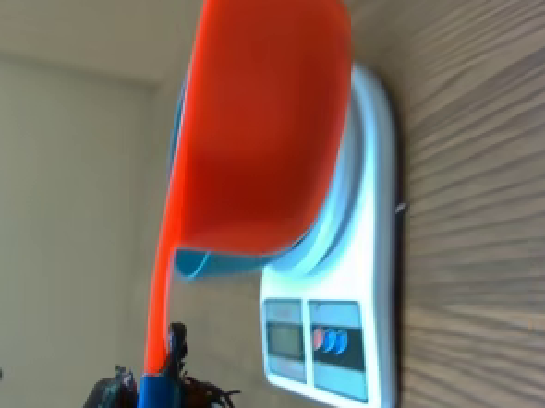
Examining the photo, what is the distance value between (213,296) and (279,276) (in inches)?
9.19

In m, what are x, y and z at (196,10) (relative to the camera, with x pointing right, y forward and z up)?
(-0.107, 0.830, 0.272)

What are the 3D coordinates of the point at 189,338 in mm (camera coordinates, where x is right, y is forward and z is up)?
(-102, 725, -163)

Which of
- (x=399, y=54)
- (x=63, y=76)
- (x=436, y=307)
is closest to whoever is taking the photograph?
(x=436, y=307)

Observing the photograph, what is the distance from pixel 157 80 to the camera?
1136 mm

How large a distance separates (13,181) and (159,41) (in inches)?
15.52

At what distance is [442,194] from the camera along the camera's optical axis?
1.085ft

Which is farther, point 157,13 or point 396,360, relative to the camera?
point 157,13

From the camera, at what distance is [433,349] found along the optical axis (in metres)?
0.32

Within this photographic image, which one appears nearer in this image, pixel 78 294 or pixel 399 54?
pixel 399 54

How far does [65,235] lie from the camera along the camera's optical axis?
43.59 inches

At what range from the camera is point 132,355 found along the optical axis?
1060 millimetres

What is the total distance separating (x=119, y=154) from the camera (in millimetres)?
1156

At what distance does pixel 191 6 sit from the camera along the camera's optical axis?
824mm

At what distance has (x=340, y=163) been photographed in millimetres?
354

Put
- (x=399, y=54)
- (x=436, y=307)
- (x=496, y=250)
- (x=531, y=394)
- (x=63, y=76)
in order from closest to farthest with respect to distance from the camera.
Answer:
1. (x=531, y=394)
2. (x=496, y=250)
3. (x=436, y=307)
4. (x=399, y=54)
5. (x=63, y=76)

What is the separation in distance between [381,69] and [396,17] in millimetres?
33

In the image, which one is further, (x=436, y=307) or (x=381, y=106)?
(x=381, y=106)

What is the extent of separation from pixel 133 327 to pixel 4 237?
297 millimetres

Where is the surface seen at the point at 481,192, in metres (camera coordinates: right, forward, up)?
(0.097, 0.304, 0.006)

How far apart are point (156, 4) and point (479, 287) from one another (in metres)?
0.66

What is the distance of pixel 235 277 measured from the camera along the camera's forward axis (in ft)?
1.99

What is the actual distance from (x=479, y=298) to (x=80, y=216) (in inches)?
37.22
